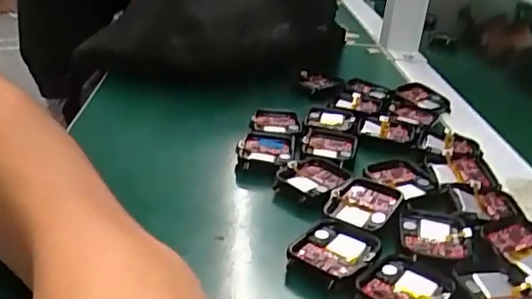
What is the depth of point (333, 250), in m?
0.275
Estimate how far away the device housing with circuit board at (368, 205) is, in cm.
31.6
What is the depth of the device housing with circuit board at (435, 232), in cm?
29.5
